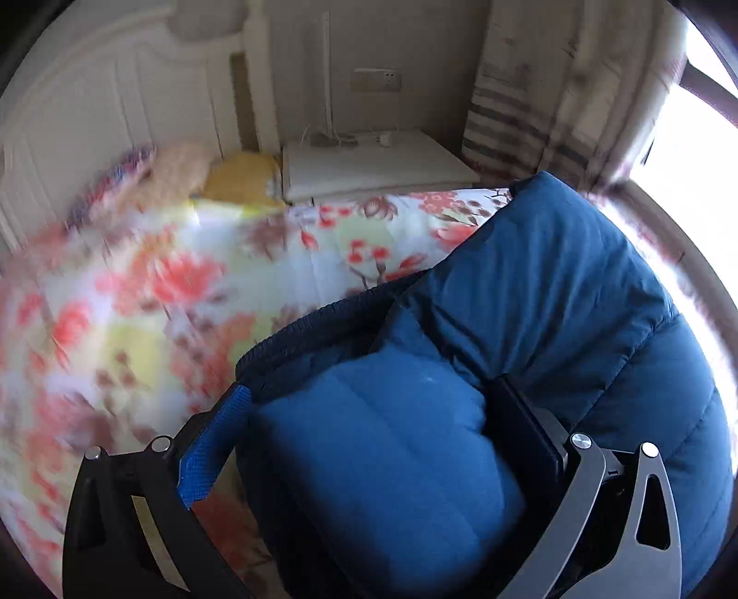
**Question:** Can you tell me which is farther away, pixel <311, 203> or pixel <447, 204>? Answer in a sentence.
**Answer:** Pixel <311, 203> is the more distant one.

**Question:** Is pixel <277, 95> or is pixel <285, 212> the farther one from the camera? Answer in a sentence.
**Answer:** That would be pixel <277, 95>.

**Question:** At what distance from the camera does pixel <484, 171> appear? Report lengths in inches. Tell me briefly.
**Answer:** Maybe 29.9 inches.

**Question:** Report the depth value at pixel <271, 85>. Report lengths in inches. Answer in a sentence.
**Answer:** I'd say 25.4 inches.

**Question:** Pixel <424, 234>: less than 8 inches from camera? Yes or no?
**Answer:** no

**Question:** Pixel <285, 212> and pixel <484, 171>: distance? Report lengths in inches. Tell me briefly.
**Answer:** 27.7 inches

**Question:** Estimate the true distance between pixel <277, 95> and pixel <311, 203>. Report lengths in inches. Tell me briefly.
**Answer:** Straight line: 17.8 inches.

